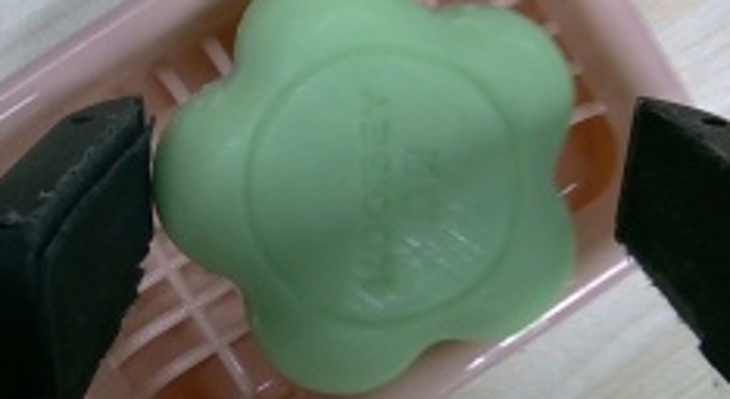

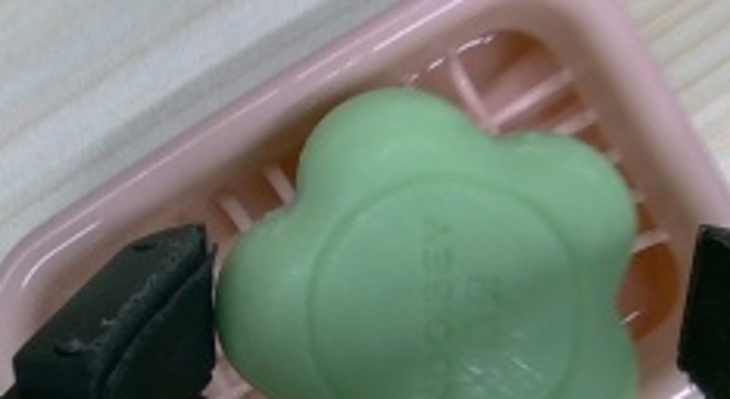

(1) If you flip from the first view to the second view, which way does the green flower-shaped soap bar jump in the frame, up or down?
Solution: down
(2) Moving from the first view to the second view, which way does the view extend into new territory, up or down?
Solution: up
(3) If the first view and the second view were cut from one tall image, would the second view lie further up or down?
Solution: up
